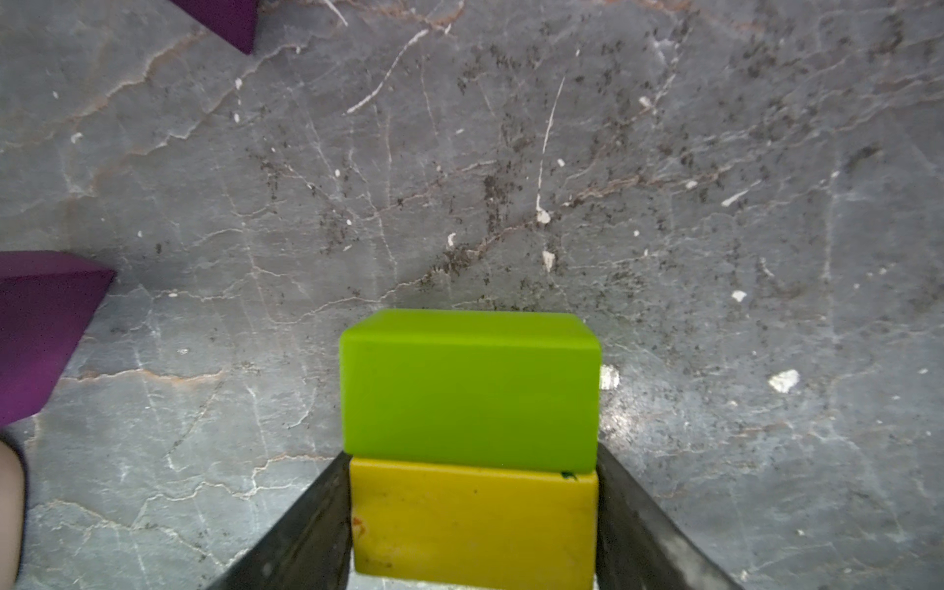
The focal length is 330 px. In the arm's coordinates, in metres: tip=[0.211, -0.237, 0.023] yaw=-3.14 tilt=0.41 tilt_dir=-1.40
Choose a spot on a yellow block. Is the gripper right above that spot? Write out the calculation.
Yellow block: pixel (447, 523)
Going straight down, the gripper lands at: (471, 468)
Offset right in the picture ~ -0.004 m
Offset up in the picture ~ 0.000 m
Picture right, in the arm's axes = (cos(yaw), sin(yaw)) = (cos(-3.14), sin(-3.14)) = (-1.000, -0.002)
Picture up, in the arm's axes = (-sin(yaw), cos(yaw)) = (0.002, -1.000)
Move = offset right * picture right + offset up * picture up = -0.004 * (-1.000, -0.002) + 0.000 * (0.002, -1.000) = (0.004, 0.000) m
Target = tip + move = (0.211, -0.237) + (0.004, 0.000) = (0.215, -0.237) m
Distance to move = sqrt(0.004**2 + 0.000**2) = 0.004 m
Lined up (within 0.02 m)? 0.004 < 0.02, so yes
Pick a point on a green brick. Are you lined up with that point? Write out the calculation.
Green brick: pixel (467, 388)
Going straight down, the gripper lands at: (471, 468)
Offset right in the picture ~ 0.000 m
Offset up in the picture ~ 0.030 m
Picture right, in the arm's axes = (cos(yaw), sin(yaw)) = (cos(-3.14), sin(-3.14)) = (-1.000, -0.002)
Picture up, in the arm's axes = (-sin(yaw), cos(yaw)) = (0.002, -1.000)
Move = offset right * picture right + offset up * picture up = 0.000 * (-1.000, -0.002) + 0.030 * (0.002, -1.000) = (0.000, -0.030) m
Target = tip + move = (0.211, -0.237) + (0.000, -0.030) = (0.211, -0.267) m
Distance to move = sqrt(0.000**2 + (-0.030)**2) = 0.030 m
Lined up (within 0.02 m)? 0.030 >= 0.02, so no
